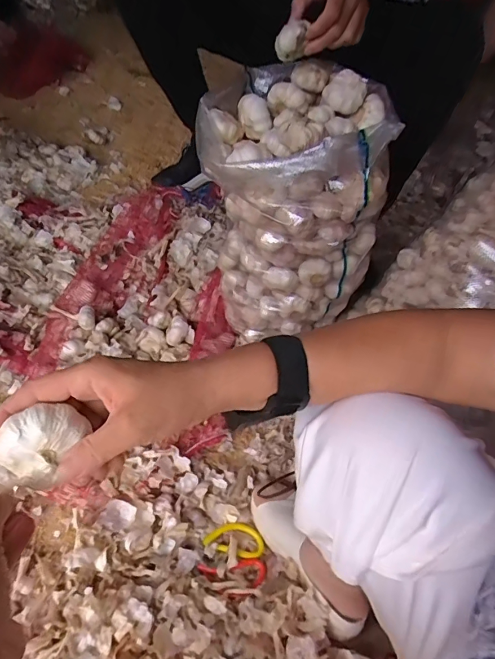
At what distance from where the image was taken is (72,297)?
943mm

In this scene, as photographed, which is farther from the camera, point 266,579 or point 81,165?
point 81,165

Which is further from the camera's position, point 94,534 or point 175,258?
point 175,258

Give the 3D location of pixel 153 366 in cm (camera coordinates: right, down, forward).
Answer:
(-6.8, 2.6, 31.2)

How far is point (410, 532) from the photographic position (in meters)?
0.321

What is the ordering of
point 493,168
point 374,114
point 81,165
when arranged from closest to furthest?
1. point 374,114
2. point 493,168
3. point 81,165

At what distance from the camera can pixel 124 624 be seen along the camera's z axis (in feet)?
1.995

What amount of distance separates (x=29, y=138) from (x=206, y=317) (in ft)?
3.509

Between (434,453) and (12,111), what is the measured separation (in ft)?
6.443

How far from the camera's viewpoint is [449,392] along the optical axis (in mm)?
352

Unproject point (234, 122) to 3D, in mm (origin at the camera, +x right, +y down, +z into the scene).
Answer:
(-21, -325, 683)

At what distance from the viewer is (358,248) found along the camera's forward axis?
0.780 meters

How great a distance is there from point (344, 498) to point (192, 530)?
18.74 inches

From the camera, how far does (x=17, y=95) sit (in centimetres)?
174.4

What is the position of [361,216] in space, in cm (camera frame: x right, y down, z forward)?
(18.2, -18.1, 69.9)

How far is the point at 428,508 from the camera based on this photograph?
316mm

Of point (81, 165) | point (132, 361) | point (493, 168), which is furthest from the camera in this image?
point (81, 165)

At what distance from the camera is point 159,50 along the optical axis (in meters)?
1.089

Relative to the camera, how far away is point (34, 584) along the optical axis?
2.201 feet

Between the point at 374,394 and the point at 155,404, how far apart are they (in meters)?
0.175

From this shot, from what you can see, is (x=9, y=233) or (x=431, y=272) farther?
(x=9, y=233)

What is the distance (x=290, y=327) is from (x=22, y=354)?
57.9 cm

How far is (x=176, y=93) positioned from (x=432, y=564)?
125.1 centimetres
